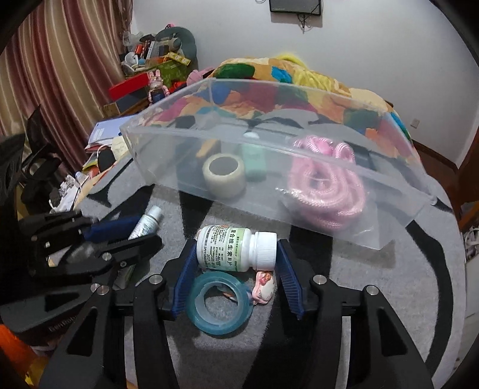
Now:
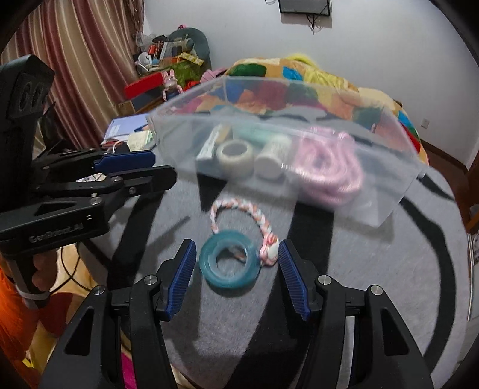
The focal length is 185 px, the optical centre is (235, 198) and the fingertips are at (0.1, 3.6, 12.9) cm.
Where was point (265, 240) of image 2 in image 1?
[258, 279]
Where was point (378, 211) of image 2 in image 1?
[379, 233]
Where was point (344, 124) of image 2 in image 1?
[338, 129]
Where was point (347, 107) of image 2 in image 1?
[338, 109]
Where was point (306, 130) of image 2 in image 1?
[300, 142]
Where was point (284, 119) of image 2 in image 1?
[274, 125]
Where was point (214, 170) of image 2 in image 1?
[199, 188]
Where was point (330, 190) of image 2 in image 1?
[329, 214]
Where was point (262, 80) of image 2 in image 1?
[250, 82]
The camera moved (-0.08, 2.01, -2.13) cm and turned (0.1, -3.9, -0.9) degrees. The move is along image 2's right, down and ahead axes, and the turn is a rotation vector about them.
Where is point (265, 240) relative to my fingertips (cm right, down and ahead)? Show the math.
Match in image 1: (258, 279)
Lens distortion: too large to triangulate
Depth ≈ 12.7 cm
Right of the camera = (x - centre x) × depth / focal length = (265 - 235) × 12.7 / 185 = 2.1 cm
Down from the camera = (y - centre y) × depth / focal length = (240 - 198) × 12.7 / 185 = 2.9 cm
From the fingertips = (right, down, depth) - fingertips = (2.1, 2.9, 12.7) - (0.1, 3.6, 12.9) = (2.0, -0.7, -0.2) cm
Would closing now pinch that exact spot? maybe
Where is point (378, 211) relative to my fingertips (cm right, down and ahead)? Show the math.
Match in image 1: (379, 233)
Lens distortion: too large to triangulate
Depth ≈ 12.2 cm
Right of the camera ≈ 12.1 cm
Down from the camera ≈ 1.1 cm
From the fingertips = (right, down, depth) - fingertips = (12.1, 1.1, 12.2) - (0.1, 3.6, 12.9) = (12.0, -2.5, -0.7) cm
Would closing now pinch that exact spot? no
